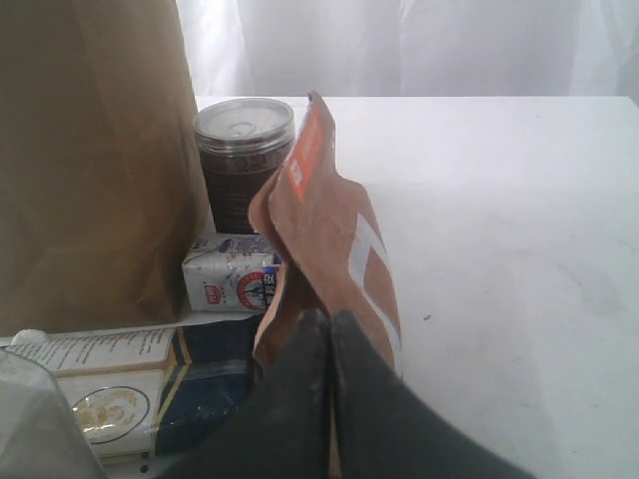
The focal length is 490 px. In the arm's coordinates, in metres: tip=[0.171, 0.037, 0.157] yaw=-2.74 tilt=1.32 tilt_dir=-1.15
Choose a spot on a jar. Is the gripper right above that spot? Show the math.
Jar: pixel (245, 135)
Spot straight below the gripper: below the picture
Offset right in the picture ≈ -0.054 m
Offset up in the picture ≈ 0.239 m
Picture right, in the arm's axes = (cos(yaw), sin(yaw)) = (cos(-2.74), sin(-2.74)) = (-0.920, -0.391)
Picture up, in the arm's axes = (-sin(yaw), cos(yaw)) = (0.391, -0.920)
Move = offset right × picture right + offset up × picture up = -0.054 × (-0.920, -0.391) + 0.239 × (0.391, -0.920) = (0.143, -0.199) m
Target = tip + move = (0.171, 0.037) + (0.143, -0.199) = (0.314, -0.162) m
Length of the move = √(0.143² + (-0.199)²) = 0.245 m
Lined up (within 0.02 m)? 0.245 ≥ 0.02, so no
